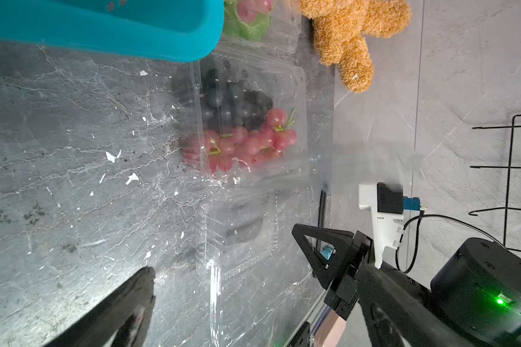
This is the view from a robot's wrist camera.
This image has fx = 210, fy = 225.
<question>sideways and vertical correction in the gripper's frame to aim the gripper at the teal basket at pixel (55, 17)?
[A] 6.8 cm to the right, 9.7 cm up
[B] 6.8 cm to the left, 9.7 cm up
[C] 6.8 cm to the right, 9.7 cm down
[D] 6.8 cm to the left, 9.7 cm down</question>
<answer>[B]</answer>
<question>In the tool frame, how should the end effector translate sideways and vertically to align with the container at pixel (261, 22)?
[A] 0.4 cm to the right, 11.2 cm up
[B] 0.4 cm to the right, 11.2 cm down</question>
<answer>[A]</answer>
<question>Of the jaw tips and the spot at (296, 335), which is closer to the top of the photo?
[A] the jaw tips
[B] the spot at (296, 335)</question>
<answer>[A]</answer>
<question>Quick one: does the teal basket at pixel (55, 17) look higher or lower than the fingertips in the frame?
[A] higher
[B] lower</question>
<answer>[A]</answer>
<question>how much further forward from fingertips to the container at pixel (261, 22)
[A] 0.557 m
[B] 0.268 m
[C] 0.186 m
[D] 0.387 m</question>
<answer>[C]</answer>
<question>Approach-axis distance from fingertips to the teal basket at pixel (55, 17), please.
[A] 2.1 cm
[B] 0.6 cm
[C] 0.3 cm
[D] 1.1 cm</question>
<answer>[A]</answer>
